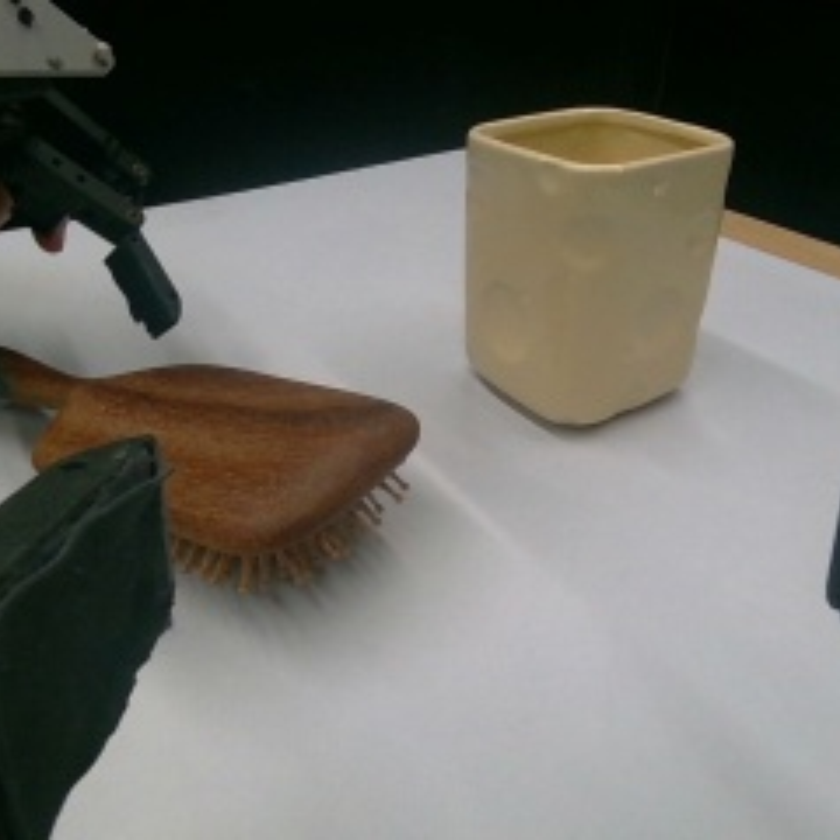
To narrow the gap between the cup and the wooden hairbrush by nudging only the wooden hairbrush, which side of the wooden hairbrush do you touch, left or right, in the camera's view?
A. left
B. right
A
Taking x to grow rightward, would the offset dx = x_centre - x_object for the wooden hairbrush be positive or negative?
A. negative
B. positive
B
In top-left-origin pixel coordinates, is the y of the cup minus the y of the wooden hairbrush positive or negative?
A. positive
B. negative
B
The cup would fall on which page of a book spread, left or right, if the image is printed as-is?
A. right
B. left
A
